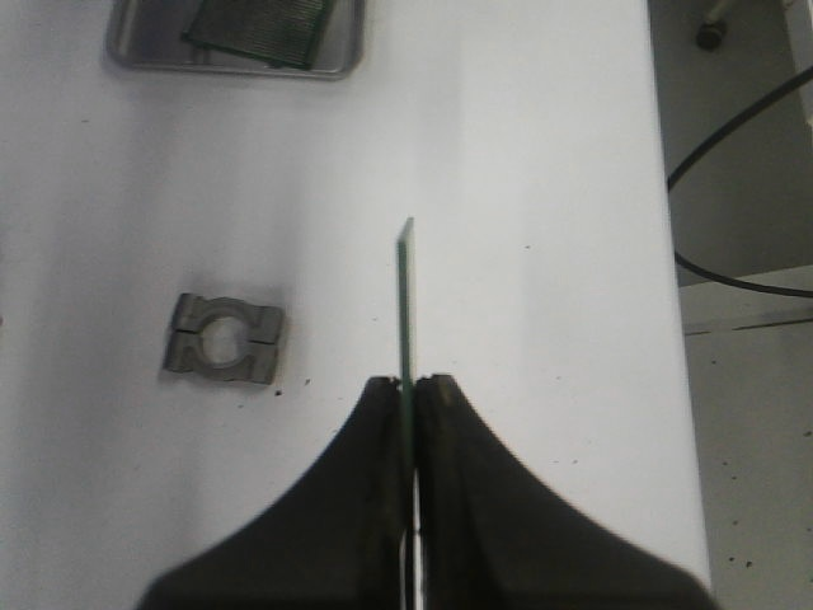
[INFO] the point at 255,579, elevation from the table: 26 cm.
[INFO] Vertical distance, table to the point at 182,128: 0 cm.
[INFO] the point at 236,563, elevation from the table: 26 cm.
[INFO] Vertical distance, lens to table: 32 cm.
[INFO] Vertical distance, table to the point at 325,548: 25 cm.
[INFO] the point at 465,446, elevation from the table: 23 cm.
